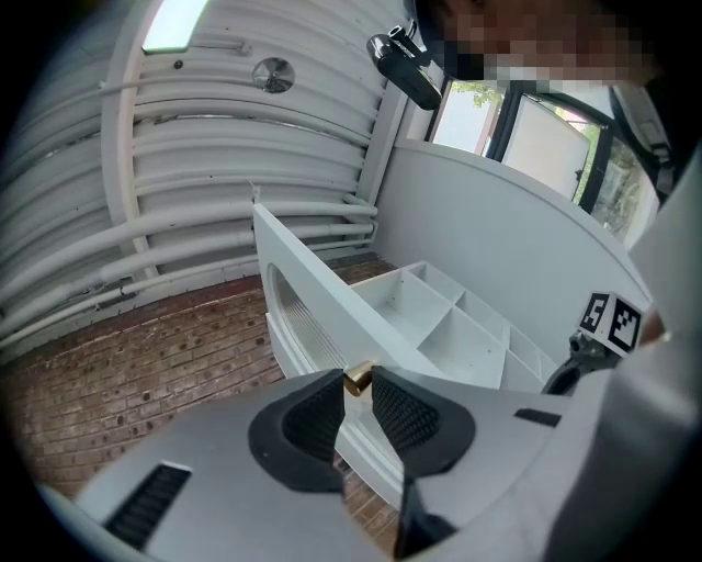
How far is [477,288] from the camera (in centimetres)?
107.1

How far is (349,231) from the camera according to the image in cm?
128.1

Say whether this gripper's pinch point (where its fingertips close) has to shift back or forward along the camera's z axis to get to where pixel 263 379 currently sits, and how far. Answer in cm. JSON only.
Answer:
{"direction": "forward", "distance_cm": 43.8}

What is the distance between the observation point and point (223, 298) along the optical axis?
0.797m

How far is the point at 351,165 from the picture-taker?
137.2 cm

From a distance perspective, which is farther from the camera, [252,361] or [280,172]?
[280,172]

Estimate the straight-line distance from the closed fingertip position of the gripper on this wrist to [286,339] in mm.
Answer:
317

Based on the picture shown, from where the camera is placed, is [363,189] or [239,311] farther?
[363,189]

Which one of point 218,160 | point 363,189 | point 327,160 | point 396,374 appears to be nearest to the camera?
point 396,374

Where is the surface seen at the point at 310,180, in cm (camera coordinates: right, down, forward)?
(-34.7, -84.5, 123.2)

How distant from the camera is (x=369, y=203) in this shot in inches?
59.58

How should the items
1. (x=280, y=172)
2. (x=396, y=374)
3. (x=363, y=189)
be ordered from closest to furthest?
(x=396, y=374), (x=280, y=172), (x=363, y=189)

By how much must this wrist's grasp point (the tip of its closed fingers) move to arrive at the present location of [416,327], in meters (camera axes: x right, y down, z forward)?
(0.345, 0.201, 0.759)

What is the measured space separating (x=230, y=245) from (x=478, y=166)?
1659mm

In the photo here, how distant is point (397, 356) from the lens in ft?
0.361

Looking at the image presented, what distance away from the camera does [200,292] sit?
2.522 feet

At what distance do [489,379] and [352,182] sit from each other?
184.4cm

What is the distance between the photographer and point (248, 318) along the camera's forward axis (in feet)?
2.452

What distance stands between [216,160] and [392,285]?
1344 mm

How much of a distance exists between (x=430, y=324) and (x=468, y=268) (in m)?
0.639

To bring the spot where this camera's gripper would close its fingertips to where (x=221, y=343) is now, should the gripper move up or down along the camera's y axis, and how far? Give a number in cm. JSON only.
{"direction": "down", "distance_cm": 22.0}

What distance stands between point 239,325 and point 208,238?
0.477m

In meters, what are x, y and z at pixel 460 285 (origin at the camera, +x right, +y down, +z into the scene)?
(0.655, 0.025, 0.907)

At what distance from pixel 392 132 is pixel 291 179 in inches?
38.47

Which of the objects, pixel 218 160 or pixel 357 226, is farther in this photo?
pixel 357 226

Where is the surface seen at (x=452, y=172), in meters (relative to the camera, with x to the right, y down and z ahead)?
(0.749, -0.821, 1.002)

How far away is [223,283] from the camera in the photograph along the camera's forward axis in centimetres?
87.6
